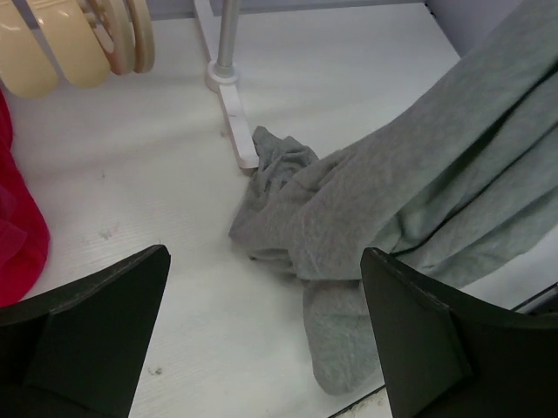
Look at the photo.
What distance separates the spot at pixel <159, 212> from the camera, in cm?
48.3 cm
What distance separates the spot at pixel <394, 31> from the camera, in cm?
75.6 cm
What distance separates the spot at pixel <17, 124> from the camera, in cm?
47.7 cm
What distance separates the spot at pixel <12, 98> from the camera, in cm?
48.8 cm
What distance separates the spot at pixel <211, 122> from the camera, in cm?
55.7 cm
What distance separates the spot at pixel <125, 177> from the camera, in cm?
48.9 cm
